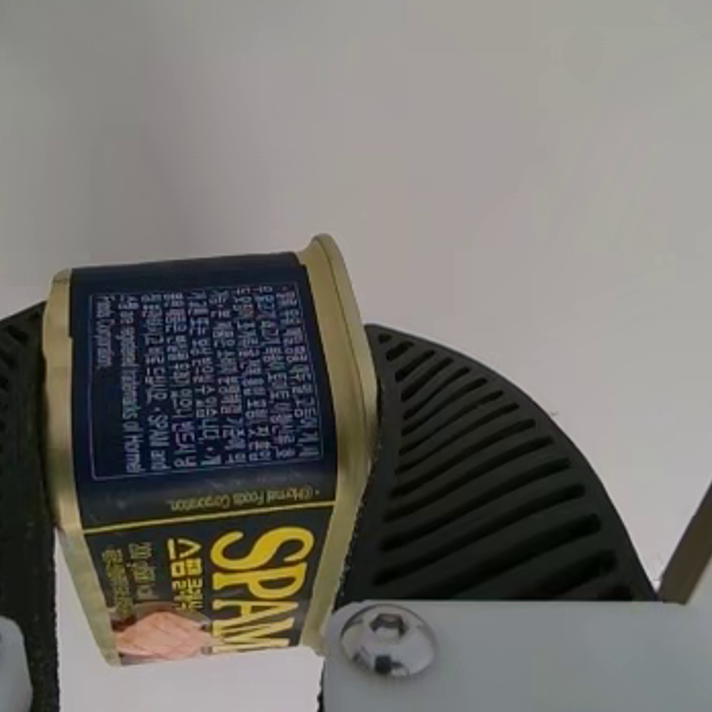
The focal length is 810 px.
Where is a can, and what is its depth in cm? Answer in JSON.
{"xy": [213, 391], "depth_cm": 11.0}
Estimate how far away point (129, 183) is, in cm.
21.1
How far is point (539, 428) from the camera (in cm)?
9.7
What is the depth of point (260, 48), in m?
0.208
